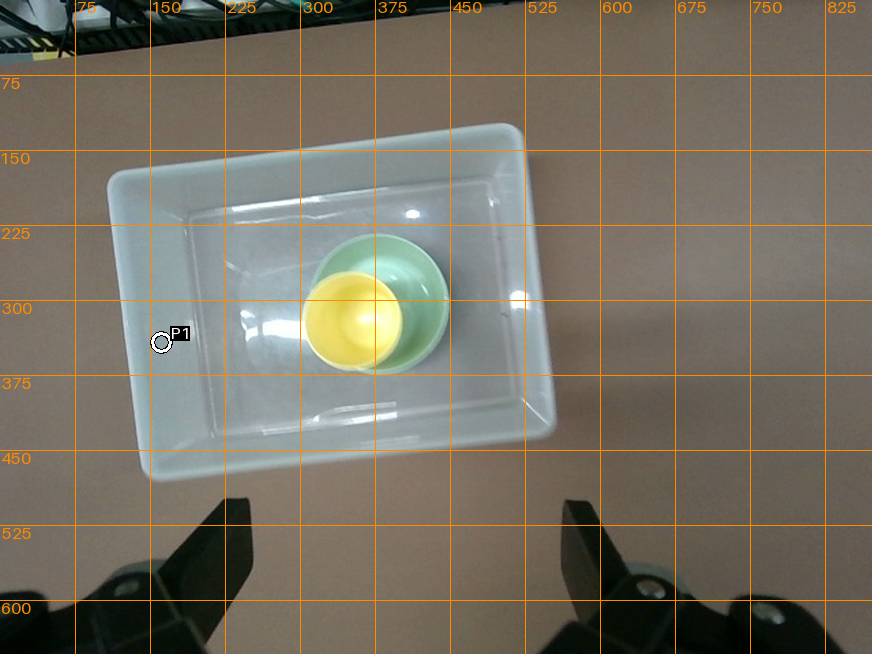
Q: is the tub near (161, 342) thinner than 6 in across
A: No
